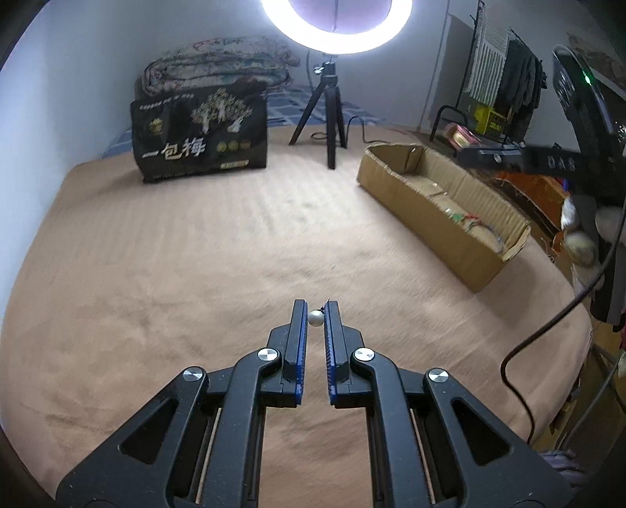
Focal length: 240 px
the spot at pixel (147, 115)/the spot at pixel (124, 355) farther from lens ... the spot at pixel (147, 115)
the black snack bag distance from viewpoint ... 32.4 cm
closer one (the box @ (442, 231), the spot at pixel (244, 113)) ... the box @ (442, 231)
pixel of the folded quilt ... (219, 65)
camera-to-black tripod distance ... 38.4 cm
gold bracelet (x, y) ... no gold bracelet visible
